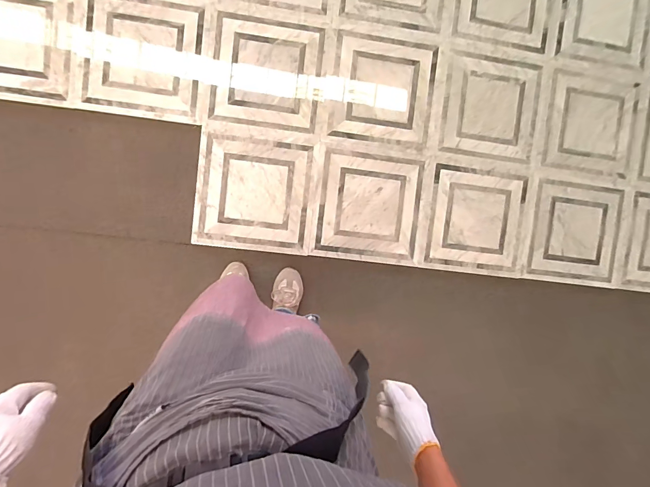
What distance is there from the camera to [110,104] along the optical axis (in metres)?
1.177

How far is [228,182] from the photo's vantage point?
122.3 centimetres

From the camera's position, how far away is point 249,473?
0.264 m

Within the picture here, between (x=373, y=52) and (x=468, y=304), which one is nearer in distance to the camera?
(x=373, y=52)

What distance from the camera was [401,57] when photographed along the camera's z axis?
1.234 metres

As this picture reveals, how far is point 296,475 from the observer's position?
10.25 inches

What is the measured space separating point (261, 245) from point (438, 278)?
642 mm

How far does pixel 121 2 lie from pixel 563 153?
156.8 cm

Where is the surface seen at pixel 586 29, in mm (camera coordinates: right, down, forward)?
(942, -772, 1289)

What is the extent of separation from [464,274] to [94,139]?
134.6 centimetres

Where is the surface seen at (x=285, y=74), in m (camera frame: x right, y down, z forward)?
(-0.135, -0.576, 1.213)

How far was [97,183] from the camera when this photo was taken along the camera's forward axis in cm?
118.3

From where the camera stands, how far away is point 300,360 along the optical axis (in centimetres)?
51.9

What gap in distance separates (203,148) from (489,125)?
0.989 metres

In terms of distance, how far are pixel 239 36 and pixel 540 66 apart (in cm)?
106.3

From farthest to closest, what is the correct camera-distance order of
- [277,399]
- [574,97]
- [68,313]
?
[574,97], [68,313], [277,399]

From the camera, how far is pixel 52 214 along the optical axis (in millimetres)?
1164

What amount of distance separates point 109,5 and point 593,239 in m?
1.820

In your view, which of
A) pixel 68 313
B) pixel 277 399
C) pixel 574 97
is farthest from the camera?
pixel 574 97

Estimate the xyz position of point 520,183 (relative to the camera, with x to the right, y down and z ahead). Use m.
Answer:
(0.679, -0.209, 1.243)

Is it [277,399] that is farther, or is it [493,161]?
[493,161]

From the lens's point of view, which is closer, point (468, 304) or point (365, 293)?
point (365, 293)

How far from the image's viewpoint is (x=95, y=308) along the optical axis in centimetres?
120.4
